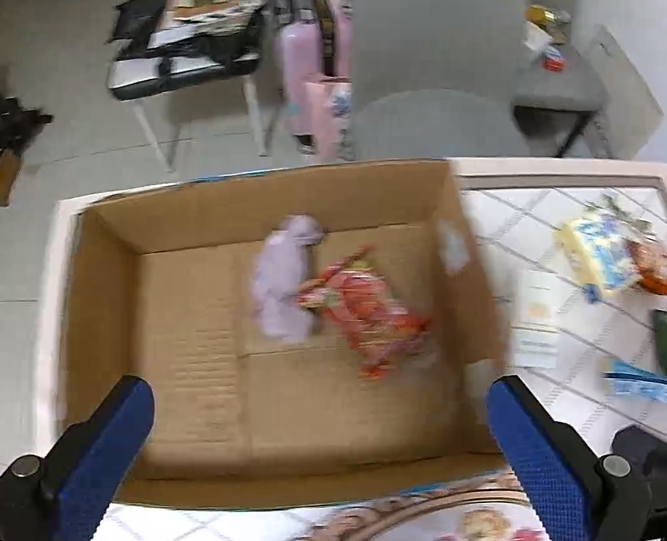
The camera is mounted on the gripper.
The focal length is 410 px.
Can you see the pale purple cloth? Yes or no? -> yes
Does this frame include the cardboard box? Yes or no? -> yes
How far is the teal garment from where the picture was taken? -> not in frame
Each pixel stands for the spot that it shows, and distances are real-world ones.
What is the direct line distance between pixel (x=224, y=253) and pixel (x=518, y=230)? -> approximately 33.1cm
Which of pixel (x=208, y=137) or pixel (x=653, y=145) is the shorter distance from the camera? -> pixel (x=653, y=145)
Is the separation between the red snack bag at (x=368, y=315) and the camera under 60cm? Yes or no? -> yes
